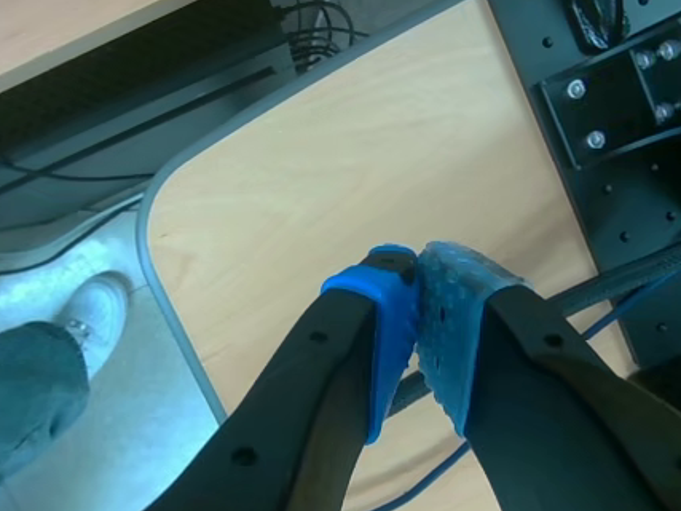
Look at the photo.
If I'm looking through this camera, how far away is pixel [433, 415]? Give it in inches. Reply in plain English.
Looking through the camera, pixel [433, 415] is about 14.7 in away.
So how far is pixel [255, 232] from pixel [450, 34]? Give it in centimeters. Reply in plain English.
The vector from pixel [255, 232] to pixel [450, 34] has a length of 15.7 cm.
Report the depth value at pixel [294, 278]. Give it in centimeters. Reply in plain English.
Pixel [294, 278] sits 36.3 cm from the camera.
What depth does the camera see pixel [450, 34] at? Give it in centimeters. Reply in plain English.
Pixel [450, 34] sits 35.1 cm from the camera.
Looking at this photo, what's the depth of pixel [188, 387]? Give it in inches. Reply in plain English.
Seen from the camera, pixel [188, 387] lies at a depth of 43.8 in.
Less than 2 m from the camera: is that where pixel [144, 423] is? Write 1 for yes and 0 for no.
1
